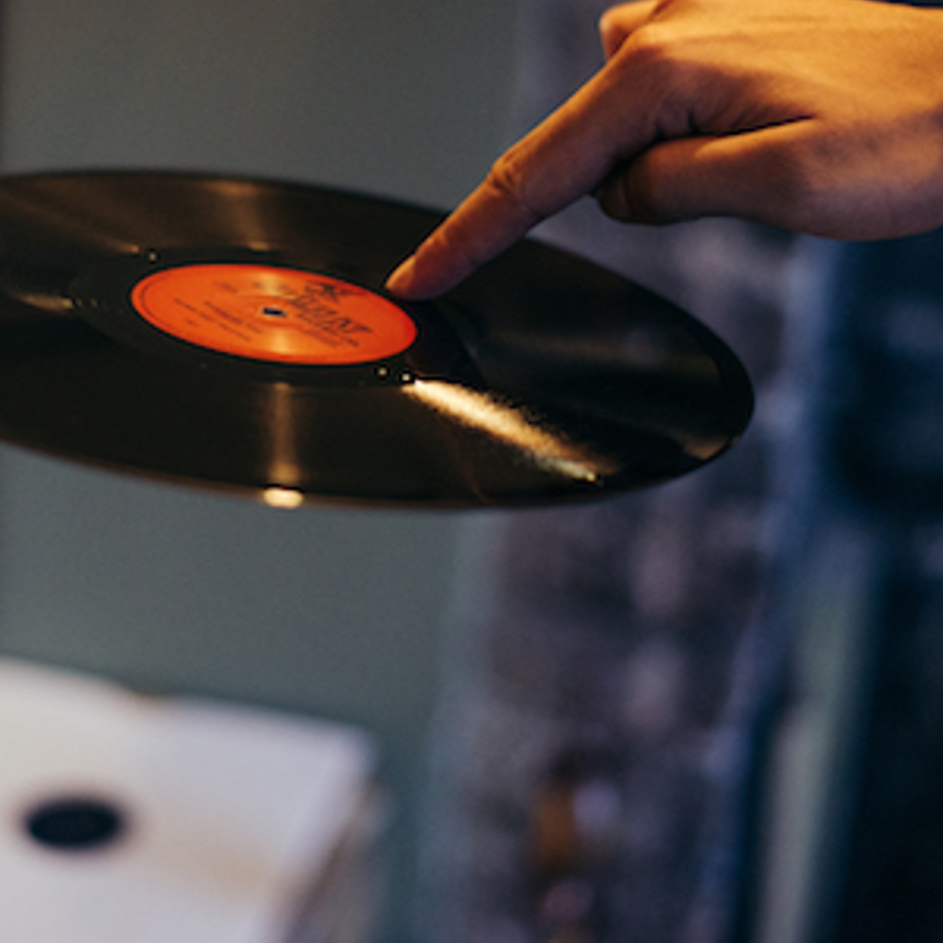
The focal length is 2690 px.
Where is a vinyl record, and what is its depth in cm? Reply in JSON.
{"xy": [281, 344], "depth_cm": 85.8}
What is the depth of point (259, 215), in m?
0.961
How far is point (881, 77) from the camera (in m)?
0.869
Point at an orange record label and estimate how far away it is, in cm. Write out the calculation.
Location: (275, 315)
Endpoints: (133, 293), (413, 334)
Span in the image = √((413 - 133)² + (334 - 293)²) = 283 px
Real span ≈ 9.3 cm
Distance from the camera = focal length × real span / span in the image = 2690 × 9.3 / 283 = 88.4 cm
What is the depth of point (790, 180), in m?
0.847
